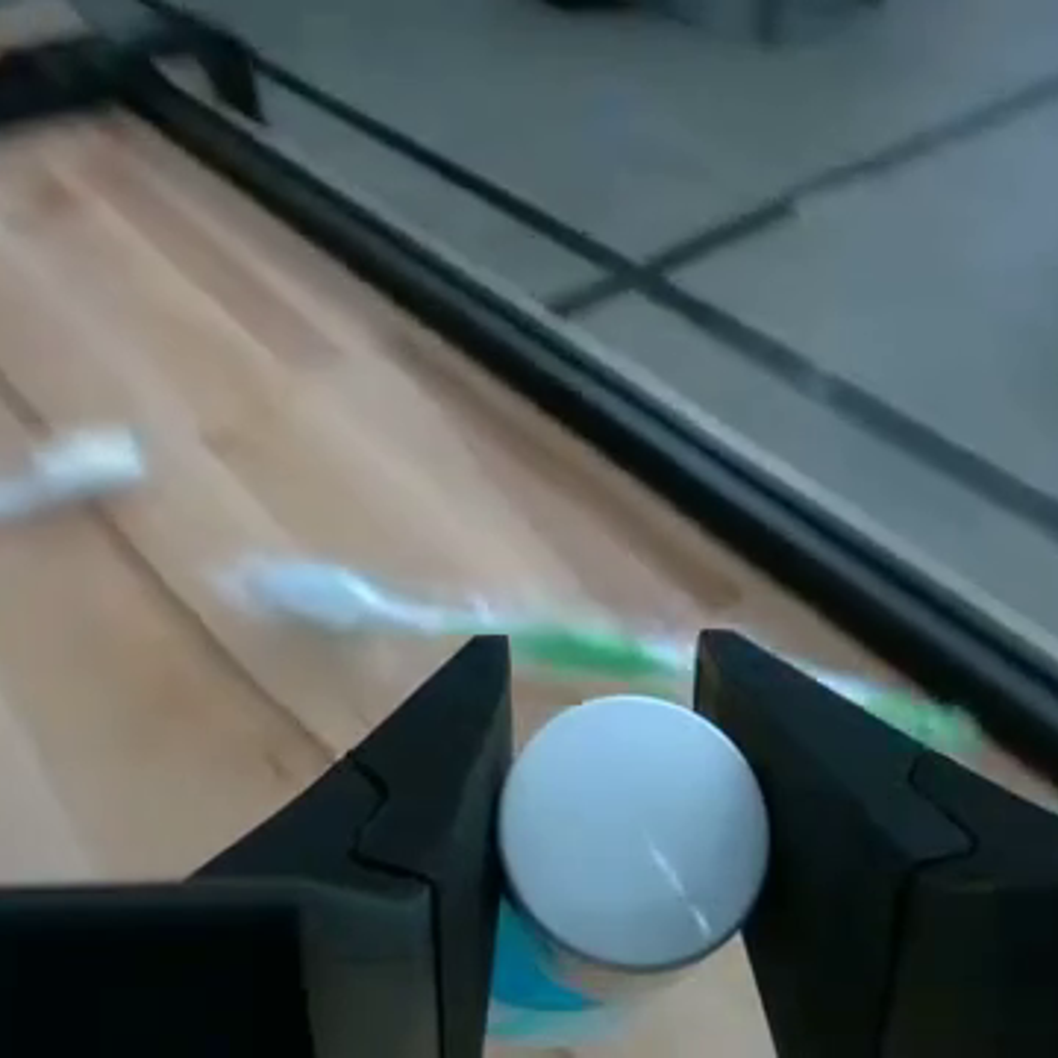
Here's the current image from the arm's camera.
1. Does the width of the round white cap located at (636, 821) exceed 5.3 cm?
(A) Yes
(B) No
(B) No
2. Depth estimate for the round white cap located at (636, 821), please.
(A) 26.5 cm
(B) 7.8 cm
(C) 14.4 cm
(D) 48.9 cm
(B) 7.8 cm
